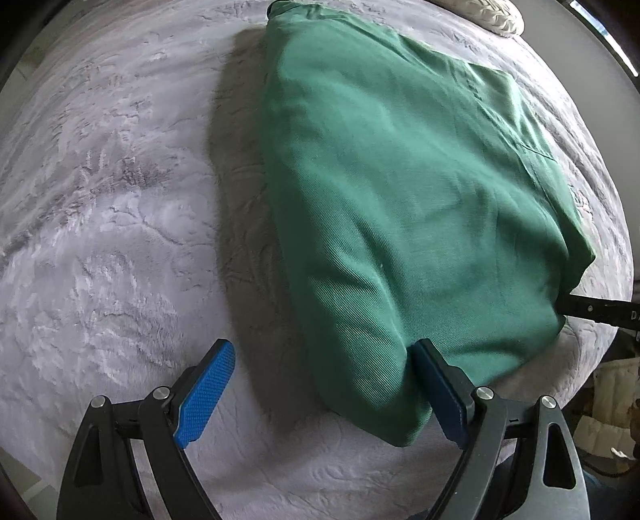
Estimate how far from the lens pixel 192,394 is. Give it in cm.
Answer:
6.7 cm
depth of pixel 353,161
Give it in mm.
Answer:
107 mm
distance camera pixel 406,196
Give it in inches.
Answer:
4.4 in
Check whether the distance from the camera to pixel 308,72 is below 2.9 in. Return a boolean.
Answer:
false
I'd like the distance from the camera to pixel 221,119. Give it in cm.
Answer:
15.4 cm
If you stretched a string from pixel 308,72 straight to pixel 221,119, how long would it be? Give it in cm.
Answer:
7.7 cm
